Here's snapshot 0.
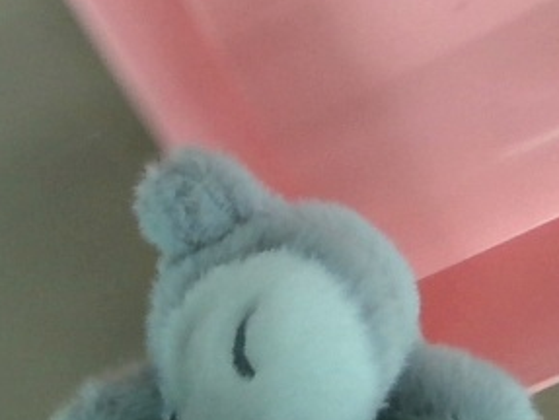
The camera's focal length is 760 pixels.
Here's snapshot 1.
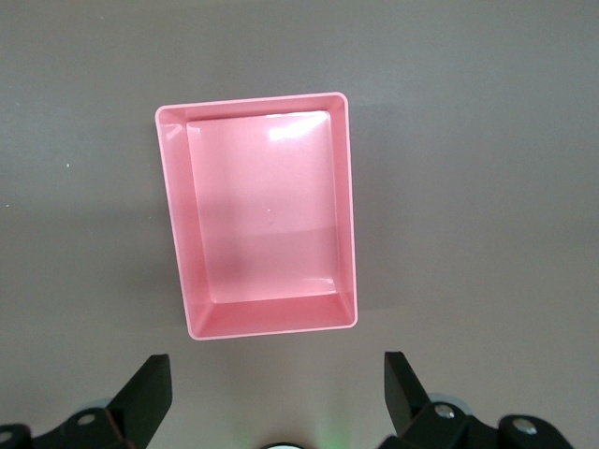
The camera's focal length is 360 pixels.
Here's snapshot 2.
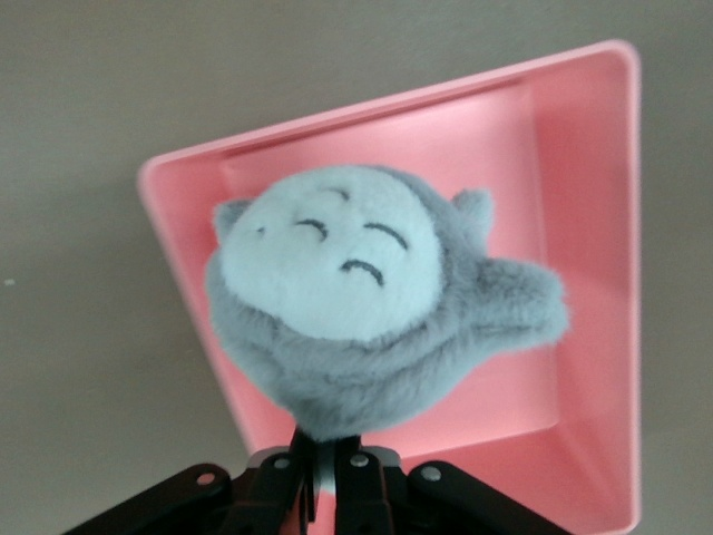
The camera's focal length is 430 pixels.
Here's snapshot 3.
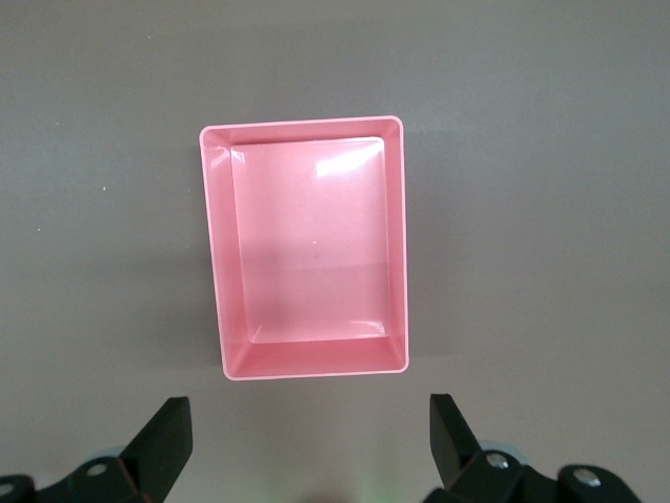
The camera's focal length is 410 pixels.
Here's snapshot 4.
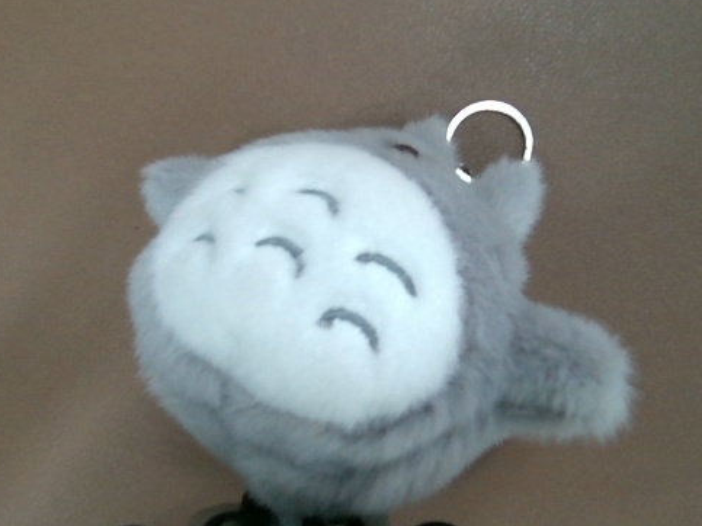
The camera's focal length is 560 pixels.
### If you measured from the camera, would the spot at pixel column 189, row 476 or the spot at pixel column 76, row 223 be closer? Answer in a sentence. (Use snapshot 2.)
Looking at the spot at pixel column 189, row 476 and the spot at pixel column 76, row 223, what sits nearer the lens is the spot at pixel column 189, row 476.

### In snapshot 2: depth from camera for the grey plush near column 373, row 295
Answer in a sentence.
The estimated depth of the grey plush near column 373, row 295 from the camera is 4.2 inches.

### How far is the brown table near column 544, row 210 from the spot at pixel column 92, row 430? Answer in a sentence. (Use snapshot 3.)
Taking depth into account, the brown table near column 544, row 210 and the spot at pixel column 92, row 430 are 30.8 inches apart.

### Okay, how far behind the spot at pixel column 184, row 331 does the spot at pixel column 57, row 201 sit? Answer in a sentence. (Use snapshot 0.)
Relative to the camera, the spot at pixel column 57, row 201 is deeper than the spot at pixel column 184, row 331 by 10.4 inches.

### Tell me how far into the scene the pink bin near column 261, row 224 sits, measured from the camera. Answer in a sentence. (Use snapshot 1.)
The depth at the pink bin near column 261, row 224 is 22.9 inches.

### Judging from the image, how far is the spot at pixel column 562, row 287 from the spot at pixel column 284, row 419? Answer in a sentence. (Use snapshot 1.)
The actual distance between the spot at pixel column 562, row 287 and the spot at pixel column 284, row 419 is close to 21.3 inches.

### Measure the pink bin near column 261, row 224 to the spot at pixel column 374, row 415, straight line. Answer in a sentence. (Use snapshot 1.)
Between the pink bin near column 261, row 224 and the spot at pixel column 374, row 415, the distance is 16.2 inches.

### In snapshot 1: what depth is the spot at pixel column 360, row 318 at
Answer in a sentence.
The camera sees the spot at pixel column 360, row 318 at a depth of 24.4 inches.

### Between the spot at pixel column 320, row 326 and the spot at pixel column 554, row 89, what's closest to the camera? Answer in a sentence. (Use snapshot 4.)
Between the spot at pixel column 320, row 326 and the spot at pixel column 554, row 89, the lens is nearest to the spot at pixel column 320, row 326.

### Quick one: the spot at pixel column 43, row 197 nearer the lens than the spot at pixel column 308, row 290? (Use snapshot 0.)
No.

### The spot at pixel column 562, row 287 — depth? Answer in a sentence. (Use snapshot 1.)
The distance from the camera to the spot at pixel column 562, row 287 is 24.2 inches.

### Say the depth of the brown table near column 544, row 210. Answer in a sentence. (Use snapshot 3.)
From the lens, the brown table near column 544, row 210 is about 23.0 inches away.

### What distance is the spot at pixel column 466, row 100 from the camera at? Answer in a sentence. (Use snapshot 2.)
In camera coordinates, the spot at pixel column 466, row 100 has a depth of 11.4 inches.

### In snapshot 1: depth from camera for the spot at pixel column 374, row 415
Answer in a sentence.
The spot at pixel column 374, row 415 lies at roughly 26.1 inches from the camera.

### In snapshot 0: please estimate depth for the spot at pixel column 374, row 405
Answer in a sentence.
Measured from the camera, the spot at pixel column 374, row 405 is 5.1 inches away.

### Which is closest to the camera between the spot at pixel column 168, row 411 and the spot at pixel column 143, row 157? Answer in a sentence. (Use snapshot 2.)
Of the two, the spot at pixel column 168, row 411 and the spot at pixel column 143, row 157, the one nearest the camera is the spot at pixel column 143, row 157.

